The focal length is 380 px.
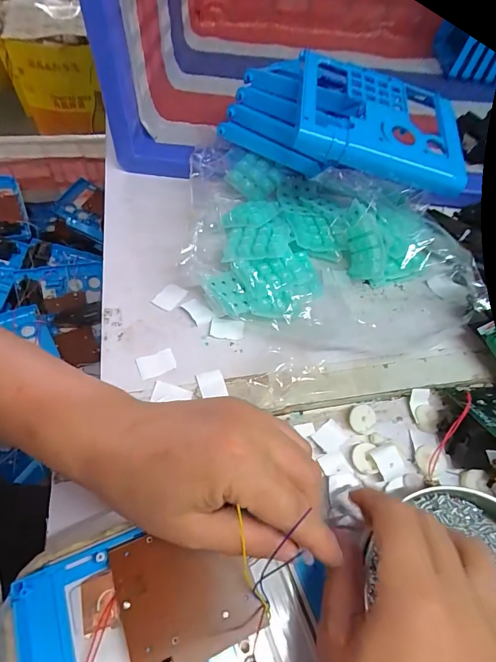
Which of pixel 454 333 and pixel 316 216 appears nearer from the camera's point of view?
pixel 454 333

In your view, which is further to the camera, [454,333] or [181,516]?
[454,333]

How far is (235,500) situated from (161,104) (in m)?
0.49

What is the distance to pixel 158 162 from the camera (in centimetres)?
43.7

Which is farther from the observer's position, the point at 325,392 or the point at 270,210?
the point at 270,210

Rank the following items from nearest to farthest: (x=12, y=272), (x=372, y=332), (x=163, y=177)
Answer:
(x=372, y=332)
(x=163, y=177)
(x=12, y=272)

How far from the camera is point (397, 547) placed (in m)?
0.17

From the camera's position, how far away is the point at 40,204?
993mm

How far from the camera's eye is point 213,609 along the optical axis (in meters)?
0.21

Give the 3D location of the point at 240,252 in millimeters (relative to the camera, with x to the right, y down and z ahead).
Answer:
(-7, -73, 349)

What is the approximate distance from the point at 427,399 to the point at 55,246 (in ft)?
2.48

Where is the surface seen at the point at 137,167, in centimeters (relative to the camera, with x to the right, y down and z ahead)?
(-12.9, -19.2, 44.1)

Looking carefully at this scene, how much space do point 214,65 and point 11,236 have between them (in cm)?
49.4

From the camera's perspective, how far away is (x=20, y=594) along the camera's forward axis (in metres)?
0.20

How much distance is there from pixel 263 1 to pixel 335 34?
13.3cm

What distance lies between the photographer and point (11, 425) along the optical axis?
0.20 metres

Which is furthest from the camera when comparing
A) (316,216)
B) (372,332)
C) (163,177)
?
(163,177)

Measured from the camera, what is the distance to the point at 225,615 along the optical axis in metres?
0.21

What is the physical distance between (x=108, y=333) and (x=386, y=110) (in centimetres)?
33.4

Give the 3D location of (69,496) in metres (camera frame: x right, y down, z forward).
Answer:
(-0.125, 0.116, 0.263)

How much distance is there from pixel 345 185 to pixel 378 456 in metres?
0.26

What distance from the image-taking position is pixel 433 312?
1.213 feet

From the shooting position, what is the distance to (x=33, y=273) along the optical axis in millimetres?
691
